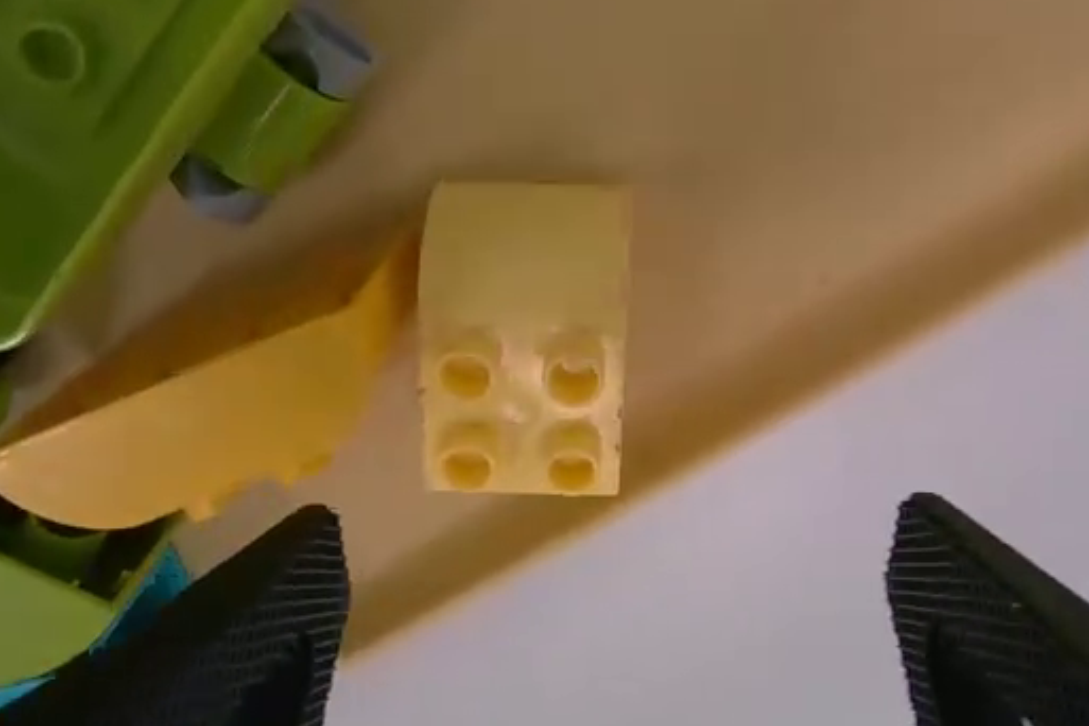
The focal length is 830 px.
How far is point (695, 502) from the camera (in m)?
0.16
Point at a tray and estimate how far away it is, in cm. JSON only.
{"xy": [892, 3], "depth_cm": 13.0}
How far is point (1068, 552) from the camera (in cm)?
16.7
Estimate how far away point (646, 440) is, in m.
0.16
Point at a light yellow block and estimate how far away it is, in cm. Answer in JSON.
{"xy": [521, 260], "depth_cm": 12.6}
